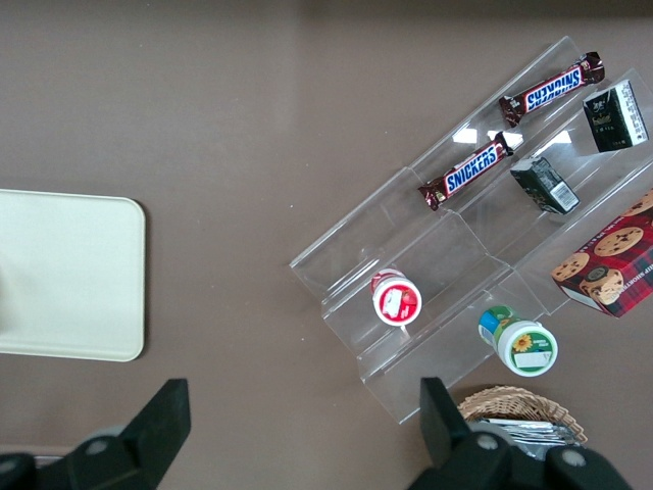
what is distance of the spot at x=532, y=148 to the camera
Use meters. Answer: About 0.571 meters.
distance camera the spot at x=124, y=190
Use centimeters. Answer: Looks like 61.2 centimeters.
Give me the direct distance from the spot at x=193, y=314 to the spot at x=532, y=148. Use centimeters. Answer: Just about 55.7 centimeters.
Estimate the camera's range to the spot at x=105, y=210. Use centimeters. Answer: 61.4 centimeters or so.
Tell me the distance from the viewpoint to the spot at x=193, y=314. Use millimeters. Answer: That's 632 millimeters.
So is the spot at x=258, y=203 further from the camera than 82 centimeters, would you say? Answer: Nope.
